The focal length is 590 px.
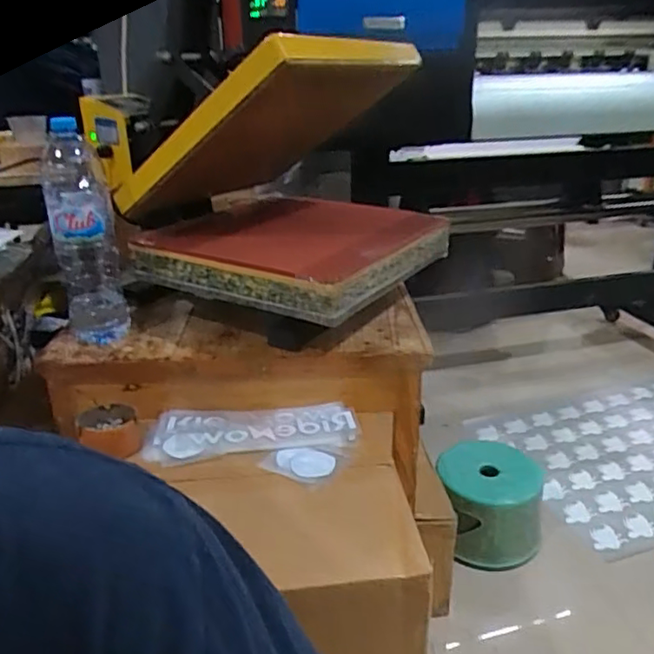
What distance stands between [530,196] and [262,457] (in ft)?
5.789

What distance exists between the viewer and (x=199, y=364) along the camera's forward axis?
33.94 inches

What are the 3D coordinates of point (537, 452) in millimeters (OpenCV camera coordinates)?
(609, 365, 1716)

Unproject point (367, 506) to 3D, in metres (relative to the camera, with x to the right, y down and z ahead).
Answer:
(0.049, 0.215, 0.709)

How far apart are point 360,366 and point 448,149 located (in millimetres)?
1123

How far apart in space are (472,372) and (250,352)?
158.0 centimetres

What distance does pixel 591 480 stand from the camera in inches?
62.38

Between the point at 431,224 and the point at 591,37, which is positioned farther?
the point at 591,37

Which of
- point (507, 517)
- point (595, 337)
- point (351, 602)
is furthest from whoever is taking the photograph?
point (595, 337)

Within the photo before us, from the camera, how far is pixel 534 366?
2.259 m

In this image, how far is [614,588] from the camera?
128.3cm

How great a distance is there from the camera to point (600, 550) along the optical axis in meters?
1.372

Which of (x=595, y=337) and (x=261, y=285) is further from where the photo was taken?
(x=595, y=337)

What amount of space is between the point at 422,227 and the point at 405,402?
290mm

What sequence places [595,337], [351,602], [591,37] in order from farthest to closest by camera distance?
[595,337], [591,37], [351,602]

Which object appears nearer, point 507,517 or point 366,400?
point 366,400

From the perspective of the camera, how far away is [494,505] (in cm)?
127.5

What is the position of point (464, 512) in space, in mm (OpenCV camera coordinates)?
(302, 409, 1303)

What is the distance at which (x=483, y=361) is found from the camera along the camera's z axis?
2401mm

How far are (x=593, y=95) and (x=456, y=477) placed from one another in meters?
1.104

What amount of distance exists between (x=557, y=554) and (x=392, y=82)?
110.3 centimetres

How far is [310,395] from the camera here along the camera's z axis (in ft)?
2.973

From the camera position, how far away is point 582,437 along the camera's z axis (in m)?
1.783
